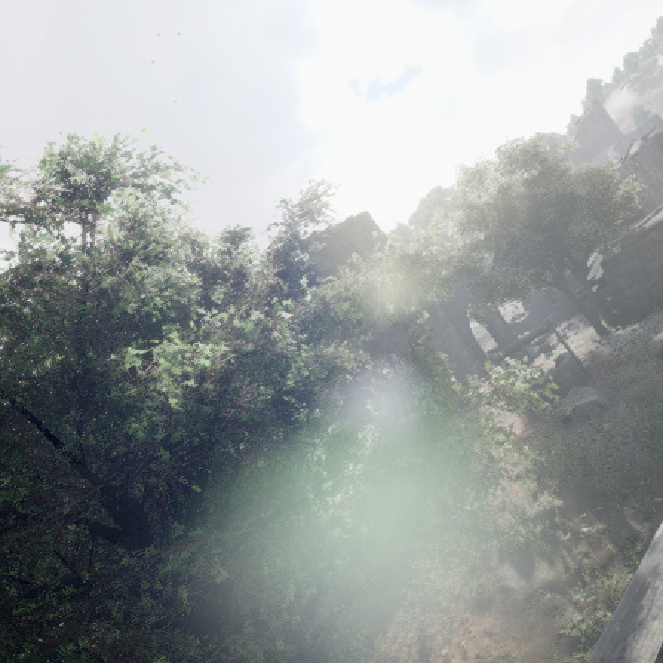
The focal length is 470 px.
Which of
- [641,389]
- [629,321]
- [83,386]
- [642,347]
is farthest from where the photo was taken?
[629,321]

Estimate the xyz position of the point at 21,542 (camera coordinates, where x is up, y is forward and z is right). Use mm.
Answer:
(-1685, 4088, -2424)

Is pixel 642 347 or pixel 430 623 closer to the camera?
pixel 430 623

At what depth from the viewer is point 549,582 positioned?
690 cm

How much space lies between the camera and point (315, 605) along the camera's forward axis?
4.43m

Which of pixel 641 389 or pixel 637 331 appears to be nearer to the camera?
pixel 641 389

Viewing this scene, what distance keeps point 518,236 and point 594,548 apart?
10081mm

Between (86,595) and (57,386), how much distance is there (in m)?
2.34

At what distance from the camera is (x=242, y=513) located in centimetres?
537

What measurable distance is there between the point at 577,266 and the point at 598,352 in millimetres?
3333

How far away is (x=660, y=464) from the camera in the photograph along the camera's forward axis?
753cm

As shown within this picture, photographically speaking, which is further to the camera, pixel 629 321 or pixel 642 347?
pixel 629 321

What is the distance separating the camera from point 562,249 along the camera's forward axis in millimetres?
15091

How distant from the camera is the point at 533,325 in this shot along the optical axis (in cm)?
3038

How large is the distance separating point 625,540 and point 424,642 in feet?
11.7

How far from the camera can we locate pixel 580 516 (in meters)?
7.58

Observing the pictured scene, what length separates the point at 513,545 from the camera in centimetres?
767

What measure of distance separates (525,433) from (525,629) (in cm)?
606

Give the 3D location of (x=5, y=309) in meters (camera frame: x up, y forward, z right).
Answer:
(0.10, 2.35, -1.45)

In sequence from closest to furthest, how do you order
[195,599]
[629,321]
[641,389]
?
[195,599] < [641,389] < [629,321]

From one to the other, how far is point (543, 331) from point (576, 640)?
30.4ft

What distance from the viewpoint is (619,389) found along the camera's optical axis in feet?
37.0

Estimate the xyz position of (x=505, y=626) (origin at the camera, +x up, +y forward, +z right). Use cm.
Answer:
(-439, 671, 260)
